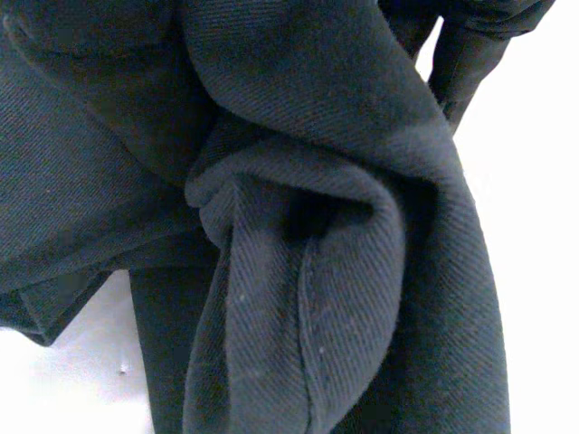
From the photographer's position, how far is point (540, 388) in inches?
11.09

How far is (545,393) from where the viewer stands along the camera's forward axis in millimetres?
280

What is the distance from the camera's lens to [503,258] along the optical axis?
408mm

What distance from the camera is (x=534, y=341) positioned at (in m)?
0.33

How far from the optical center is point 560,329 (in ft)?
1.21

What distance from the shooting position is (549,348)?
33.8cm

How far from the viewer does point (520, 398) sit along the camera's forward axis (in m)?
0.26

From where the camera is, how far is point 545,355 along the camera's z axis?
323 mm

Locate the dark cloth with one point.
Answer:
[344, 227]
